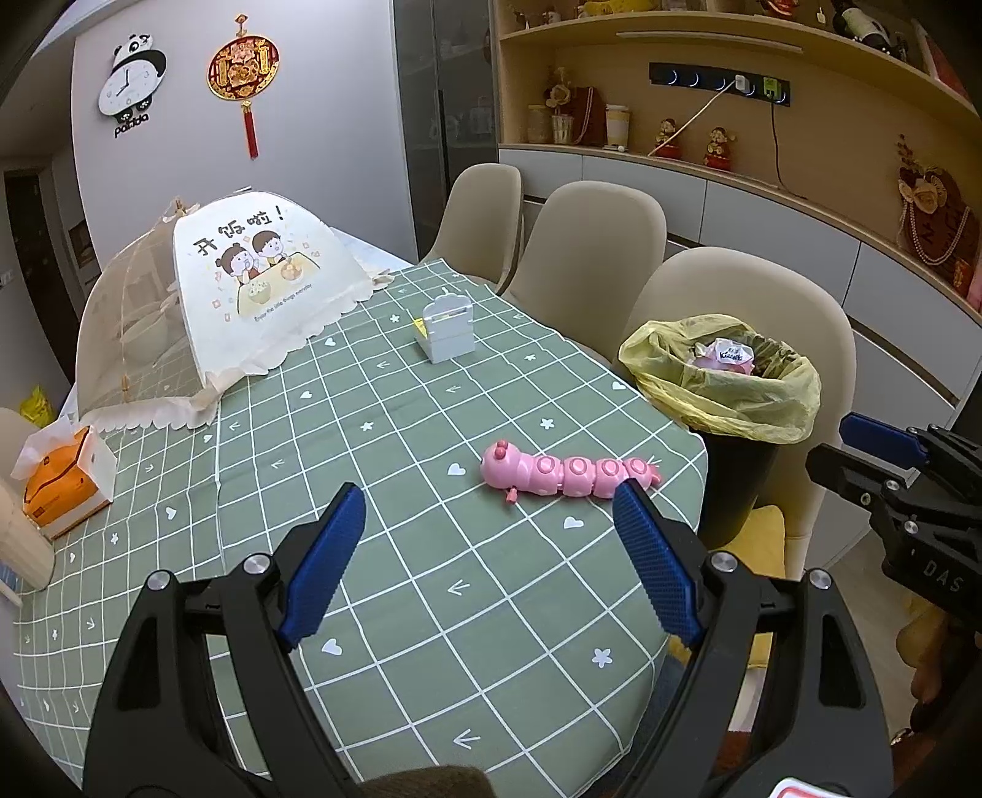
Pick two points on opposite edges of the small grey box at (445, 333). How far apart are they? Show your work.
Physical span ≈ 7.8 cm
Opposite edges: (442, 294), (447, 360)
Span in the image = √((447 - 442)² + (360 - 294)²) = 66 px
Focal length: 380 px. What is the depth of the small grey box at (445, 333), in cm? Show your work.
Depth = focal length × physical span / span in the image = 380 × 7.8 / 66 = 44.9 cm
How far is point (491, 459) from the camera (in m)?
0.285
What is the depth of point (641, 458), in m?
0.314
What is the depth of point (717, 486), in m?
0.386
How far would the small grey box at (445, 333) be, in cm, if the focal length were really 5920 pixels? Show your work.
Depth = focal length × physical span / span in the image = 5920 × 7.8 / 66 = 699.6 cm
